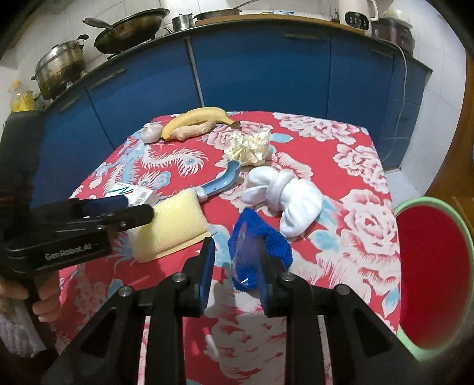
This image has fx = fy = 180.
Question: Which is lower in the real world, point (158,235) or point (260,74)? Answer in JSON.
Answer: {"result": "point (158,235)"}

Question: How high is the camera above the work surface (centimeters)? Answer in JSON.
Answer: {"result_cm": 15.7}

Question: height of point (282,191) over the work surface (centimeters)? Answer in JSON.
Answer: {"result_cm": 3.7}

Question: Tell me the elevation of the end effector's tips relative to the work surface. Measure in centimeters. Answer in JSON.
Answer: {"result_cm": 3.8}

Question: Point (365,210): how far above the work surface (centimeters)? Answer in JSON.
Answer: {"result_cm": 0.0}

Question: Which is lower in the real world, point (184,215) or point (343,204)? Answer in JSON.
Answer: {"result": "point (343,204)"}

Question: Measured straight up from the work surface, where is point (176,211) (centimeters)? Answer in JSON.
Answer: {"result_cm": 2.8}

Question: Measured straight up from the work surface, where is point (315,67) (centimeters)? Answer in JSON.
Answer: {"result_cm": 7.7}

